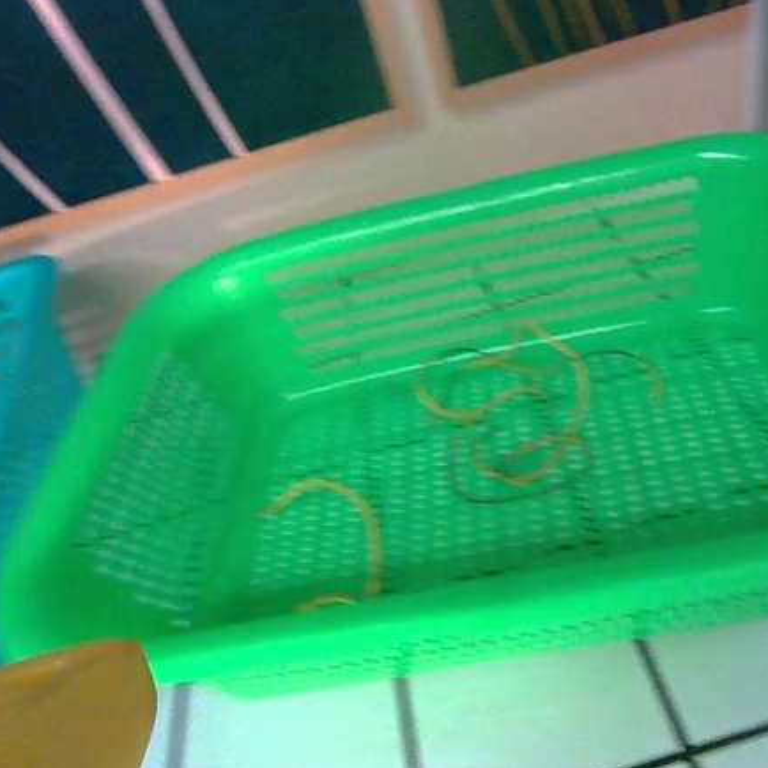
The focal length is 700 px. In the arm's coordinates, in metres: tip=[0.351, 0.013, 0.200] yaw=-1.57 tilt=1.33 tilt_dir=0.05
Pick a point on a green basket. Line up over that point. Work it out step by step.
Green basket: pixel (441, 630)
Spot straight below the gripper: below the image
Gap right in the image ≈ -0.032 m
Gap up in the image ≈ 0.063 m
Image right, in the arm's axes = (cos(yaw), sin(yaw)) = (cos(-1.57), sin(-1.57)) = (0.001, -1.000)
Image up, in the arm's axes = (-sin(yaw), cos(yaw)) = (1.000, 0.001)
Move = gap right · image right + gap up · image up = -0.032 · (0.001, -1.000) + 0.063 · (1.000, 0.001) = (0.063, 0.032) m
Goal = tip + move = (0.351, 0.013) + (0.063, 0.032) = (0.414, 0.045) m
Distance to move = √(0.063² + 0.032²) = 0.071 m
Lined up to begin with (within 0.02 m)? 0.071 ≥ 0.02, so no
